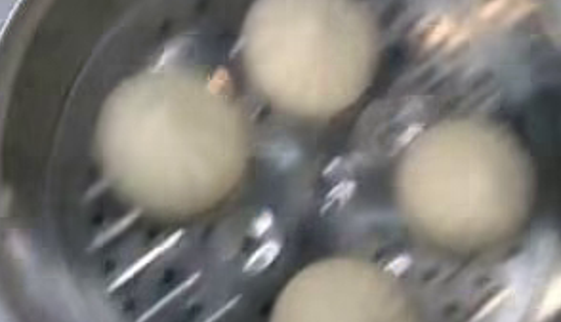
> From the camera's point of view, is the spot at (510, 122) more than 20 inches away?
No
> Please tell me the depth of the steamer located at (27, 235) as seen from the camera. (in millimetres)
309
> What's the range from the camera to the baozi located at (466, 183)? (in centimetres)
31.6
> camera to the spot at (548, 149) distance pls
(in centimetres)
33.1
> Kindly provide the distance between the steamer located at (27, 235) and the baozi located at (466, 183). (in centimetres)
20.9
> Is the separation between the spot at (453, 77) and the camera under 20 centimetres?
No
